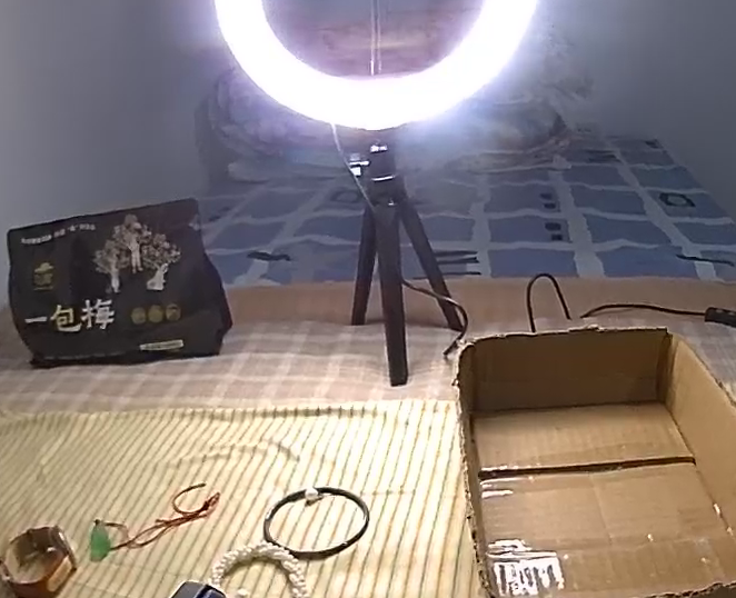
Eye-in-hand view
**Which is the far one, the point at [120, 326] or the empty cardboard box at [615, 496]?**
Of the point at [120, 326] and the empty cardboard box at [615, 496], the one farther from the camera is the point at [120, 326].

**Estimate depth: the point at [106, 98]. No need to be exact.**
Measured from the camera, the point at [106, 98] is 106 centimeters away.

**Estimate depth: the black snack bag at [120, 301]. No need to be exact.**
Looking through the camera, the black snack bag at [120, 301] is about 67 centimeters away.

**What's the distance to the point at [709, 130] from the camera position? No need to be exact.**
In this image, the depth of the point at [709, 130] is roughly 165 centimeters.

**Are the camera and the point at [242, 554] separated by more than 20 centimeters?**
Yes.

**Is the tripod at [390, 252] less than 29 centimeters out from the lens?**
No.

